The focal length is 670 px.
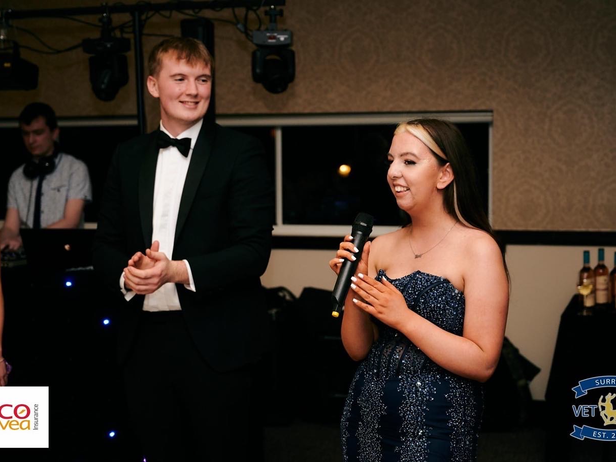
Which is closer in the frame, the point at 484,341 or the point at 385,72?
the point at 484,341

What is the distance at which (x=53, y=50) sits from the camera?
4782 mm

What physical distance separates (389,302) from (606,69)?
3185 mm

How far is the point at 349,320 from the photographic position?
5.49 feet

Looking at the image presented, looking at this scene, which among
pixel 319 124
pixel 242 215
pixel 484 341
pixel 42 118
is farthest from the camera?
pixel 319 124

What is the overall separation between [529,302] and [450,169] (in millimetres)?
2807

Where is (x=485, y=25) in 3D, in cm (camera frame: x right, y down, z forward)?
(111, -128, 414)

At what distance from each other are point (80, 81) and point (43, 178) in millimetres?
1181

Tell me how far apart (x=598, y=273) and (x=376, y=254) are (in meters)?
2.32

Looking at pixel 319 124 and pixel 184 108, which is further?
pixel 319 124

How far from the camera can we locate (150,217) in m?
2.02

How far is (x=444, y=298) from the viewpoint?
61.5 inches

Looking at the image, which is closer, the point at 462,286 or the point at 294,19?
the point at 462,286

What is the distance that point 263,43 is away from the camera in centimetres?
337

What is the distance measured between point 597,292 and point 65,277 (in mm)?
2709

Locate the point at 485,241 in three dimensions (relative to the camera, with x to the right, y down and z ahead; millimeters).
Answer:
(419, 25, 1567)

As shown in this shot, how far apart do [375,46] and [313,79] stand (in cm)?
46

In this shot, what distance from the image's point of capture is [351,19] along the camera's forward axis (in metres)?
4.35

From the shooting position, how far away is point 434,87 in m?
4.24

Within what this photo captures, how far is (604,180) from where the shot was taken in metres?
4.04

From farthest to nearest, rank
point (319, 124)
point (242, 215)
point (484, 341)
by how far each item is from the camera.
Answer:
point (319, 124) > point (242, 215) > point (484, 341)

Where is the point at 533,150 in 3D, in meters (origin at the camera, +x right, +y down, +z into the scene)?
(1.40, -0.50, 4.12)

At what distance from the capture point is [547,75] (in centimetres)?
408
